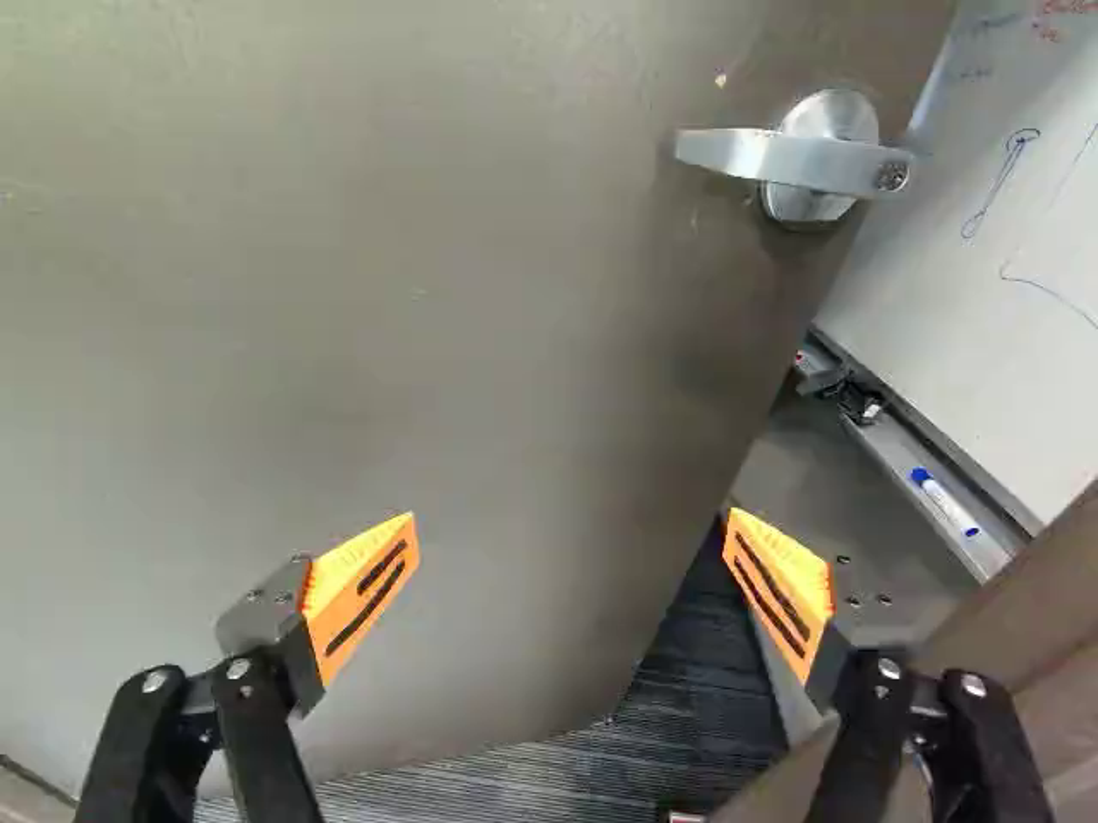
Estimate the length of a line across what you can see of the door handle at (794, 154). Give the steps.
Physical size ~ 7.6 cm
Opposite edges: (784, 119), (813, 221)
Size in pixels = sqrt((813 - 784)**2 + (221 - 119)**2) = 106 px
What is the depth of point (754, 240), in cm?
31.8
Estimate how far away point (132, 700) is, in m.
0.092
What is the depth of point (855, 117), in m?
0.275
